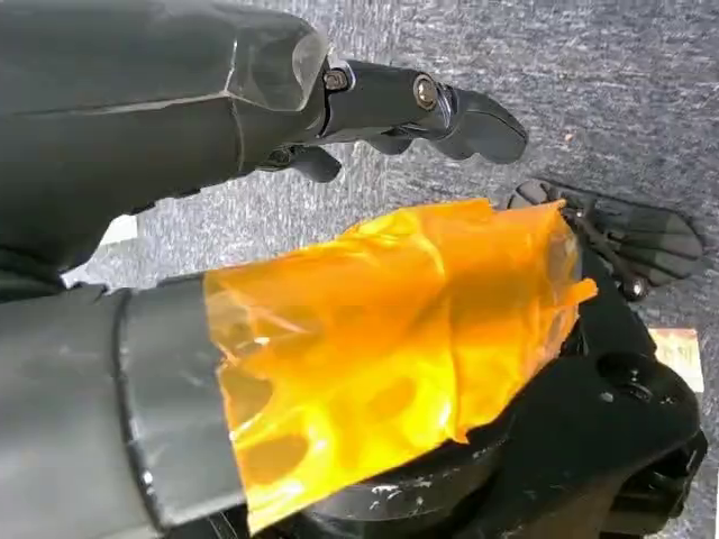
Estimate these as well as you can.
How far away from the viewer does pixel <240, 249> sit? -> 108.3 centimeters
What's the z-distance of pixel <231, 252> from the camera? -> 110.6 centimeters
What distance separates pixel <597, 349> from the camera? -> 29.1 centimeters
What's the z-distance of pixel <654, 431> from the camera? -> 22.3 centimeters
